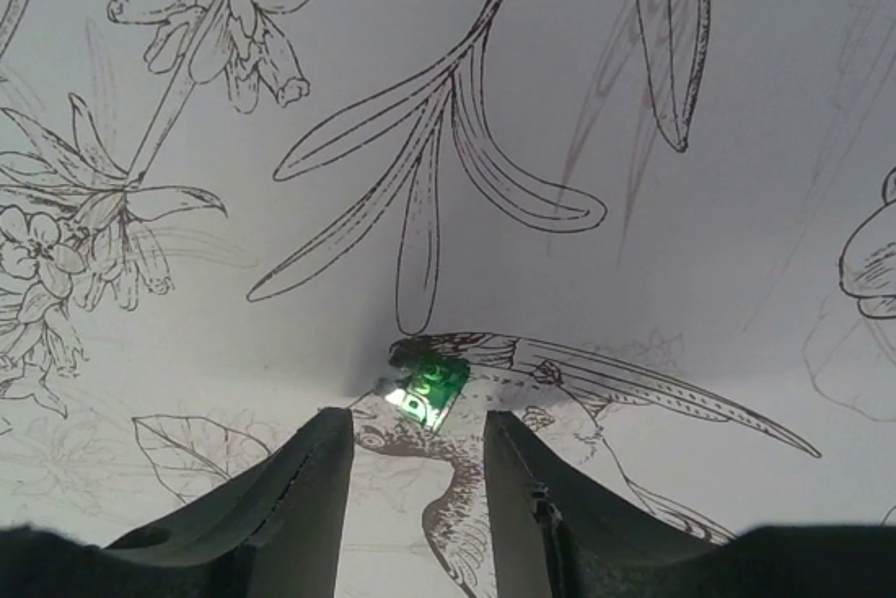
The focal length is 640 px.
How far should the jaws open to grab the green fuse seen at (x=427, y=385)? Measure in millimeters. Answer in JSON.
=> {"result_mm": 15}
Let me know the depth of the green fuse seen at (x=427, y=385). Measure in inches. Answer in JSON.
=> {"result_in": 6}
